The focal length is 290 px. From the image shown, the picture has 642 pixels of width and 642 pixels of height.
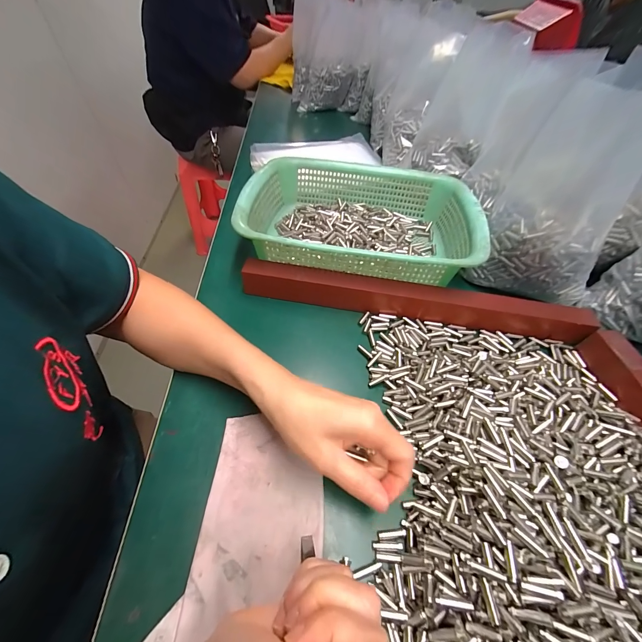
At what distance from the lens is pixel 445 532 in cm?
20.1

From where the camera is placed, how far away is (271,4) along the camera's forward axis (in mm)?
1997

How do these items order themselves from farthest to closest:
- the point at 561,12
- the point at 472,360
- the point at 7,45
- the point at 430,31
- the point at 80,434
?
the point at 7,45 → the point at 561,12 → the point at 430,31 → the point at 472,360 → the point at 80,434

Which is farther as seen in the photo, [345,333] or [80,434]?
[345,333]

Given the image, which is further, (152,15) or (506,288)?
(152,15)

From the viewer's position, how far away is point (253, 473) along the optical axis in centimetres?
23.8

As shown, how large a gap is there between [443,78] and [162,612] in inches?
27.16

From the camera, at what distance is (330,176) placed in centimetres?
46.0

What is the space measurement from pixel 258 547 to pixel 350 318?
0.233 meters

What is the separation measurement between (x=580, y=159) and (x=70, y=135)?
5.265ft

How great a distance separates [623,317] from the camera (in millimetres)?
336

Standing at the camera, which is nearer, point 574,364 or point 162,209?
point 574,364

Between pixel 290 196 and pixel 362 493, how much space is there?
430 millimetres

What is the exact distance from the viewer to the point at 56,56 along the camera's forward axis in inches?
37.53

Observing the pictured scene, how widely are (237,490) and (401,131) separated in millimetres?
639

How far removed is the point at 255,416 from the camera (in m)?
0.267

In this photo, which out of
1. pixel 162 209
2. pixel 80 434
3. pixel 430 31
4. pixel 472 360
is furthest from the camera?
pixel 162 209

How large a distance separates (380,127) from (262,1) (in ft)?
5.609

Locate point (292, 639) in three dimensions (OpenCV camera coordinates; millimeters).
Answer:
(-12, 135, 124)

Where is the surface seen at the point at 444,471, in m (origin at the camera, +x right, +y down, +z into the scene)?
(0.095, 0.117, 0.227)

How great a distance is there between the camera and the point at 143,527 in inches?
8.36

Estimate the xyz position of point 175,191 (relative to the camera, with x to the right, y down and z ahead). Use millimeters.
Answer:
(-684, -607, 1379)

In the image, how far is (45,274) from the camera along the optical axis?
0.187 meters
